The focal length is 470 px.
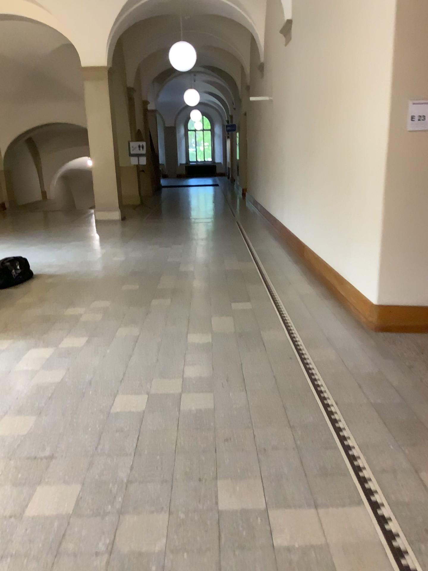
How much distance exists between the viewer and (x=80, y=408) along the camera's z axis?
9.02ft

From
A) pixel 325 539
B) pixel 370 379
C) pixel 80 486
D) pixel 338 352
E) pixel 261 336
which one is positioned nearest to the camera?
pixel 325 539

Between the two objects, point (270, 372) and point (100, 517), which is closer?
point (100, 517)

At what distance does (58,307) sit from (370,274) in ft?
9.44

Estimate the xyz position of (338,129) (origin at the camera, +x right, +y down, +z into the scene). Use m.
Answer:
(1.15, -1.38, 4.34)

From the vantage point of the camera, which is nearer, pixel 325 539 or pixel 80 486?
pixel 325 539

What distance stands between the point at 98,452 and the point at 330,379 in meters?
1.51

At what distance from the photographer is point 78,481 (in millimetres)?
2117

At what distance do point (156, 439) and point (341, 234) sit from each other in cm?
283

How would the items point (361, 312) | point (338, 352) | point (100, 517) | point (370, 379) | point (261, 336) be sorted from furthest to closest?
point (361, 312)
point (261, 336)
point (338, 352)
point (370, 379)
point (100, 517)

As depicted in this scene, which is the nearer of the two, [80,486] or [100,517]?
[100,517]

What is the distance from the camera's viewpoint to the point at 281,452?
230 cm

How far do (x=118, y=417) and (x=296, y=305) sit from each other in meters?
2.30

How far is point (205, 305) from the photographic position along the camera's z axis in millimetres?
4508

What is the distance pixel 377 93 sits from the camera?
12.0 ft

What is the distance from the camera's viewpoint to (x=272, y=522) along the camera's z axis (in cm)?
186

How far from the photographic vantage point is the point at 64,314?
14.3ft

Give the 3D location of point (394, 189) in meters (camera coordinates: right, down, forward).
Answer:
(1.35, -0.67, 3.53)

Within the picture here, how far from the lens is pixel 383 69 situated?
3555 mm

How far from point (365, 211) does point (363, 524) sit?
106 inches

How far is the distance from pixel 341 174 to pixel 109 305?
8.25 feet

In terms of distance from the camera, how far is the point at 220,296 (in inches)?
187

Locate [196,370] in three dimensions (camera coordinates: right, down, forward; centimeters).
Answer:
(-11, 62, 321)
